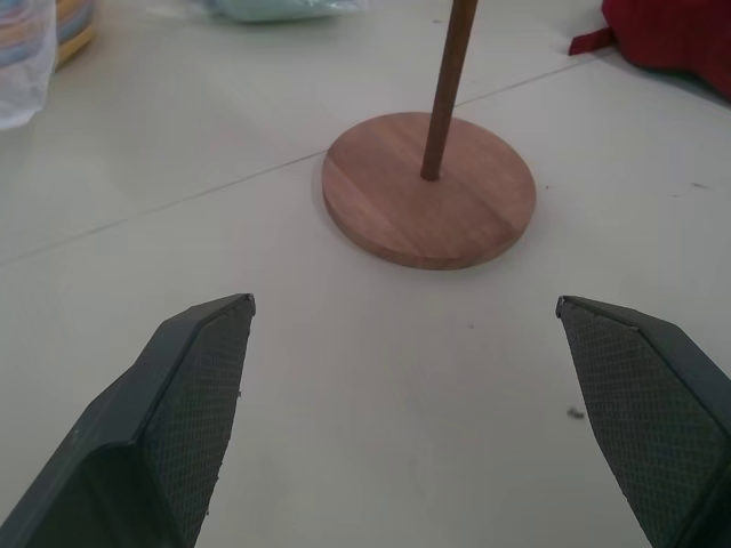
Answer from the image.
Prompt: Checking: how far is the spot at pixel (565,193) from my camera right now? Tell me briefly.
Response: About 295mm from the camera.

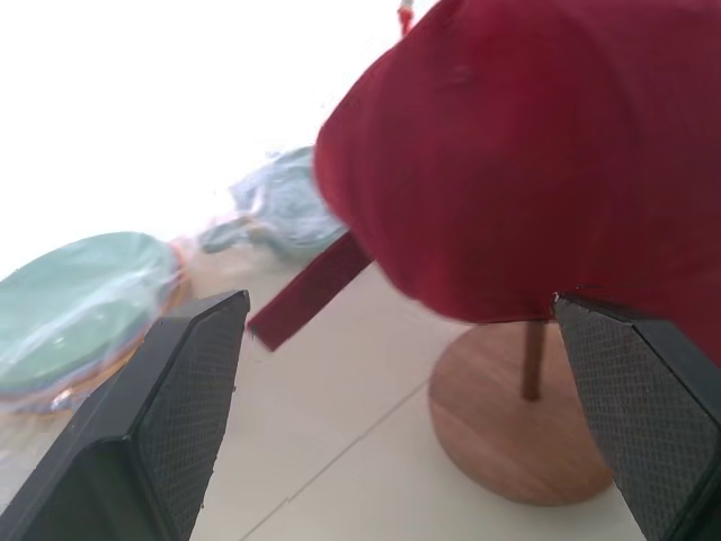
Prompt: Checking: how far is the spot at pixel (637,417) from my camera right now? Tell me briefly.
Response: About 72mm from the camera.

